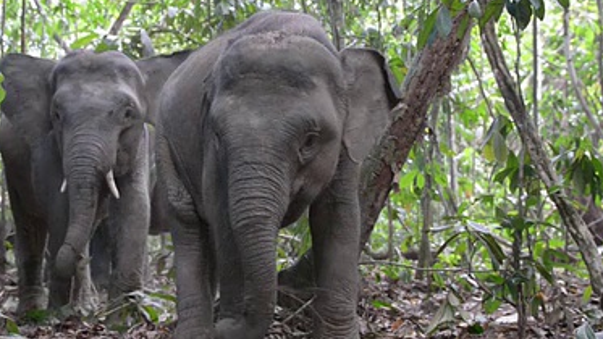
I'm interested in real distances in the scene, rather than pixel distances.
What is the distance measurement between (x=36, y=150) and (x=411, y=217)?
5.41 metres

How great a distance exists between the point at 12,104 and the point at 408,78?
359 cm

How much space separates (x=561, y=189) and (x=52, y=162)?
4.30 meters

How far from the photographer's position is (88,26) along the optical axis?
1480cm

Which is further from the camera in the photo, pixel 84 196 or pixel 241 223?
pixel 84 196

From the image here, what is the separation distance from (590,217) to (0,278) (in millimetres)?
6796

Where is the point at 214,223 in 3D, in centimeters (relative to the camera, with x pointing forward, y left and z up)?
(490, 43, -27)

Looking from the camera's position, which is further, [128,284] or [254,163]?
[128,284]

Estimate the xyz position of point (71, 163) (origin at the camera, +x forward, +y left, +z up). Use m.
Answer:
(7.20, 1.67, 0.04)

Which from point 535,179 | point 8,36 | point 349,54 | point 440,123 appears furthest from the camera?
point 8,36

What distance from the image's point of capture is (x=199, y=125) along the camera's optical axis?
5.18 m

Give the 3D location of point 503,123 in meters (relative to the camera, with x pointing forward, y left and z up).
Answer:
(6.17, -1.23, 0.28)

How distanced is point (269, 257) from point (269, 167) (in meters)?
0.40

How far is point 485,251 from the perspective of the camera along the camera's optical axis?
21.4 ft

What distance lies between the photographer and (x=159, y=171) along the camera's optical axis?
5.60 m

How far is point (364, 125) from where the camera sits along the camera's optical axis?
16.8 feet

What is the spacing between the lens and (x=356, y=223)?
5.15m

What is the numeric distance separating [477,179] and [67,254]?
33.8 feet

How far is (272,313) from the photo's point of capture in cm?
442

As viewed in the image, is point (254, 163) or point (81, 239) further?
point (81, 239)

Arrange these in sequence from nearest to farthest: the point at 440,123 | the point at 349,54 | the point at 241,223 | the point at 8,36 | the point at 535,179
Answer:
the point at 241,223 < the point at 349,54 < the point at 535,179 < the point at 440,123 < the point at 8,36

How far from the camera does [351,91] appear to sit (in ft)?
16.8

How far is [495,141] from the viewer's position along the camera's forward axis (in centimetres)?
622
